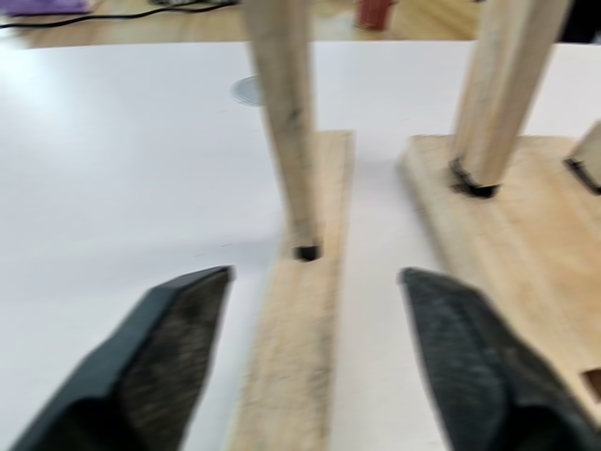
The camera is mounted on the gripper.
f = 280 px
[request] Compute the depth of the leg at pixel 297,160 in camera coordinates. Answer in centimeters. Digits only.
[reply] 9.9
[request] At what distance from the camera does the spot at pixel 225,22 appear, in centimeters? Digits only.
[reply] 43.8
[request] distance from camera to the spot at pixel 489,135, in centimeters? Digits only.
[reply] 14.9
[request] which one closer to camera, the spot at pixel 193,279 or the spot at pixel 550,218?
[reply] spot at pixel 193,279
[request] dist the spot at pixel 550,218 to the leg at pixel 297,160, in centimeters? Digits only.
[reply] 16.2
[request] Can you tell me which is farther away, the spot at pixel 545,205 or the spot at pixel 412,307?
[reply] spot at pixel 545,205
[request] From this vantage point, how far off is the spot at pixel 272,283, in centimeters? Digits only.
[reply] 13.9
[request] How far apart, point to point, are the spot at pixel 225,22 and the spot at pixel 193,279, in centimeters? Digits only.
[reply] 51.6
